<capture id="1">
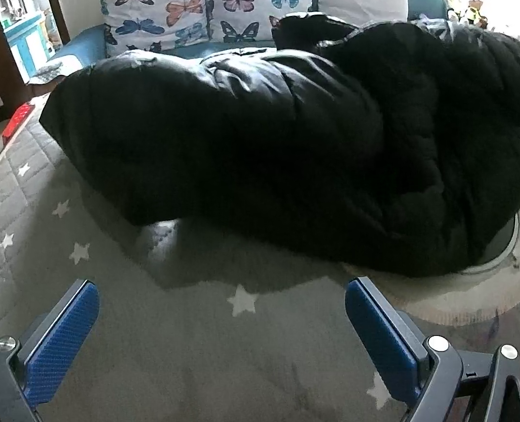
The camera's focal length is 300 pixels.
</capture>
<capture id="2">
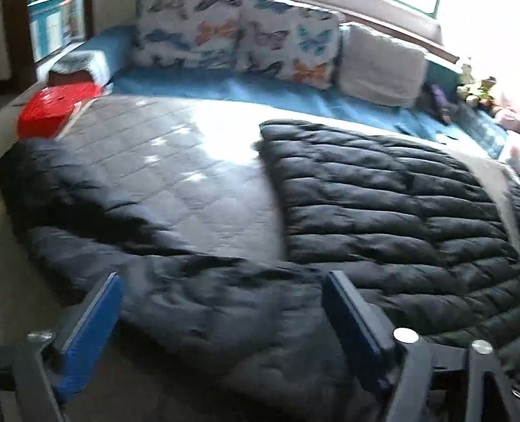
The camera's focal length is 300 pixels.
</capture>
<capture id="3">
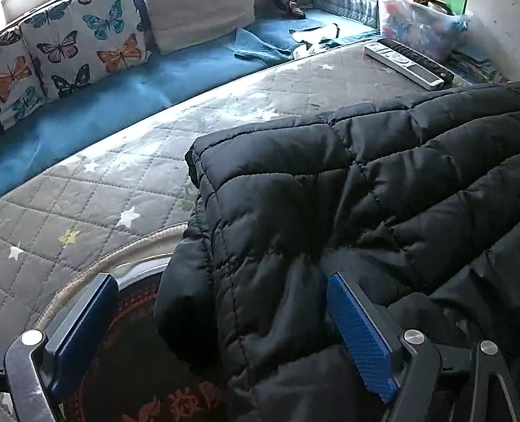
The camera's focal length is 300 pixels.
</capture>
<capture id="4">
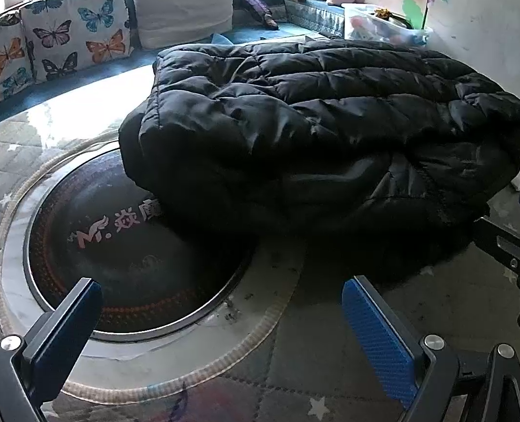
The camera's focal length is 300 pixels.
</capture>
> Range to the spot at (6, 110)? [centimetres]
105.4
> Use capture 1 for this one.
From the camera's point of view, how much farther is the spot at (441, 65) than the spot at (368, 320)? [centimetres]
8.5
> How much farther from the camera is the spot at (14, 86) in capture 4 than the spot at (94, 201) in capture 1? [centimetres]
88.8
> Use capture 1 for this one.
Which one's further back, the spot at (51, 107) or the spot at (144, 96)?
spot at (51, 107)
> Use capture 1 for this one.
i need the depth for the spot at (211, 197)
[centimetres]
21.3
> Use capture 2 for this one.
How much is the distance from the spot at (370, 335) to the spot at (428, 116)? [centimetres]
192.5
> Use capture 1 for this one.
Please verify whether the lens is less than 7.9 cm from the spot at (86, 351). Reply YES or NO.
NO
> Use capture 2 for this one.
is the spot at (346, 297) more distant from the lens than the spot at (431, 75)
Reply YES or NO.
NO
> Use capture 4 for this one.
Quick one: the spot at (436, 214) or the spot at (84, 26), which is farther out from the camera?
spot at (84, 26)
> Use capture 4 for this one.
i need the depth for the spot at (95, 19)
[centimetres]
120.5
